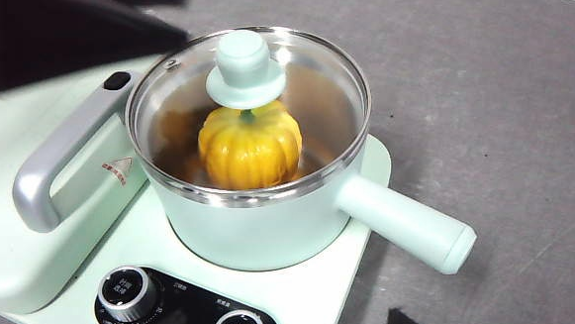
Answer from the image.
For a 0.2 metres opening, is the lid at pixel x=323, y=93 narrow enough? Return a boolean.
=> True
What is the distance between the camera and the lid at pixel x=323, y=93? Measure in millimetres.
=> 327 millimetres.
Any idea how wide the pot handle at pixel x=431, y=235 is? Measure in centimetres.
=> 2.9 centimetres.
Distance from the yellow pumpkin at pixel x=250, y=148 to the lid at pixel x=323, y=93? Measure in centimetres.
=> 6.6 centimetres.
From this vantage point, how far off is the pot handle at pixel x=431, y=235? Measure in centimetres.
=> 25.7 centimetres.
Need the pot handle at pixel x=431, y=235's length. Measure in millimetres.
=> 83 millimetres.
